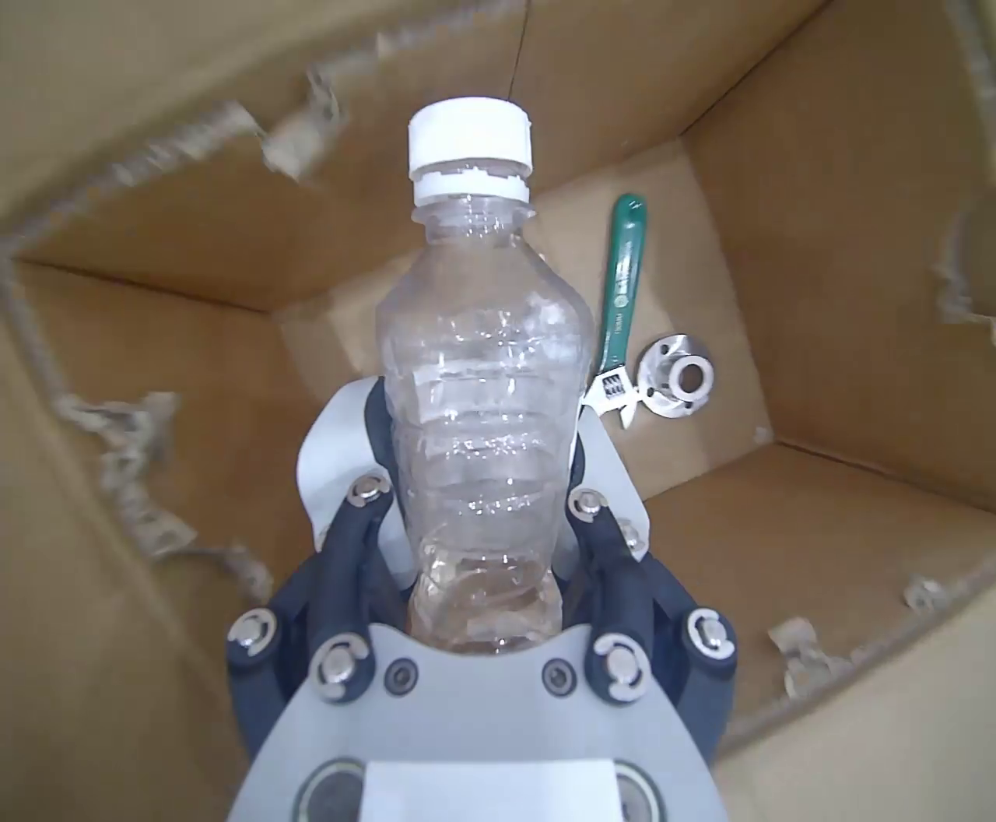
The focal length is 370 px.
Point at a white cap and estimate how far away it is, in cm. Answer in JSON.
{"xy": [461, 127], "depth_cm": 8.2}
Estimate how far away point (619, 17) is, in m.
0.113
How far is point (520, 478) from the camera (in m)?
0.093
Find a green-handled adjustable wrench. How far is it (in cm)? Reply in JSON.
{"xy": [610, 392], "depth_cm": 26.7}
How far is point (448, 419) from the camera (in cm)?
8.9
